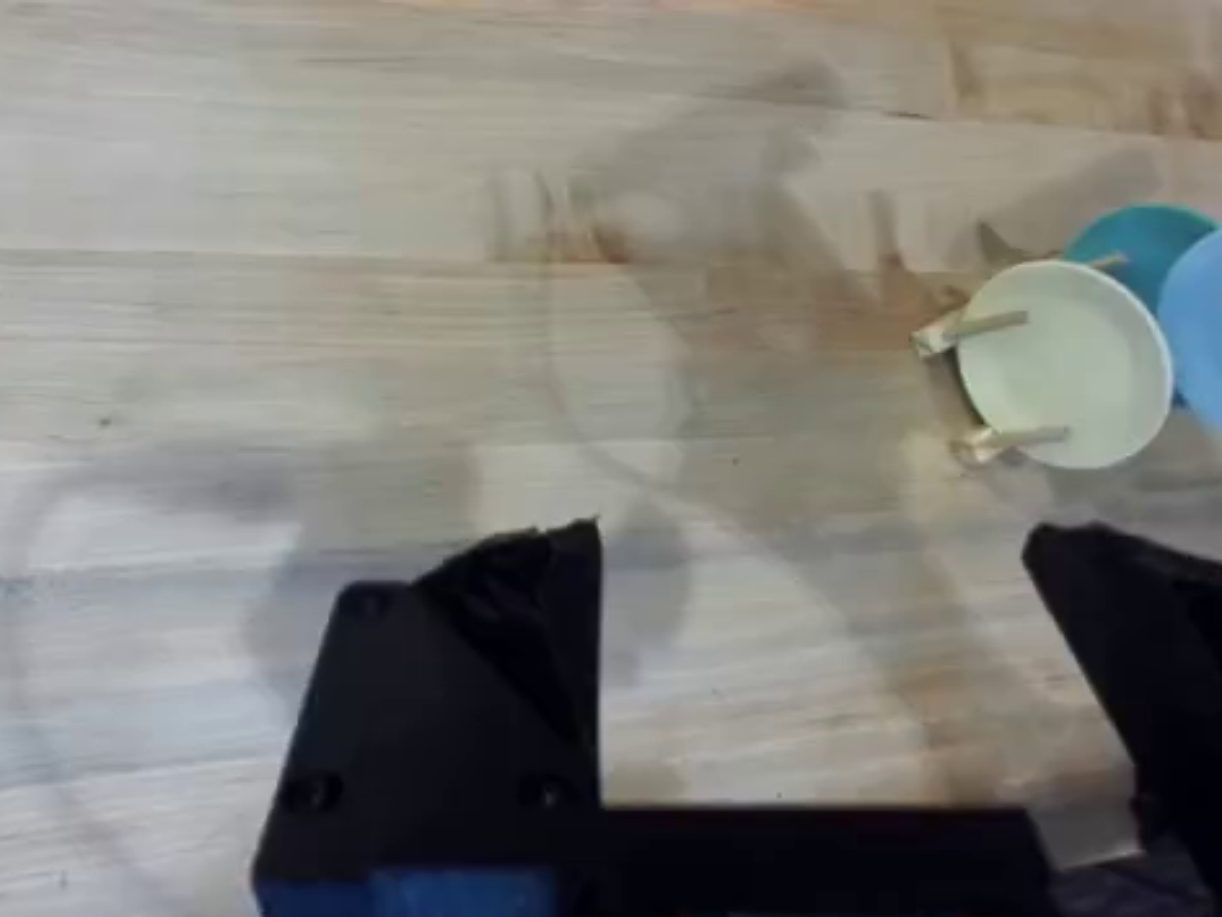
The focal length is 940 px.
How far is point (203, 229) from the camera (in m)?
0.427
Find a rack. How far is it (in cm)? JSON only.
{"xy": [972, 389], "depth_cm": 53.9}
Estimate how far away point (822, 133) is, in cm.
52.8
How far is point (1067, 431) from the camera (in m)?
0.501
